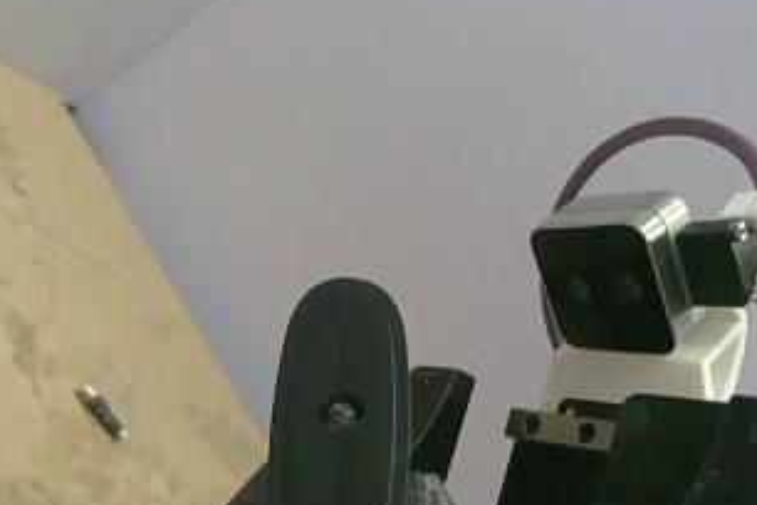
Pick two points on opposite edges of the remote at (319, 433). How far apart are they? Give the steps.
Real size ≈ 1.5 cm
Edges: (270, 433), (409, 433)
Size in the image = 409 - 270 = 139 px
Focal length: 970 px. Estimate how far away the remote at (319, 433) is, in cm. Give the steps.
Depth = focal length × real size / size in the image = 970 × 1.5 / 139 = 10.5 cm
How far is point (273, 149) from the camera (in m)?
0.938
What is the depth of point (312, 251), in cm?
91.8
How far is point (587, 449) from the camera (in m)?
0.267
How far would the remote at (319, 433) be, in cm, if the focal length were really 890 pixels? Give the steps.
Depth = focal length × real size / size in the image = 890 × 1.5 / 139 = 9.6 cm
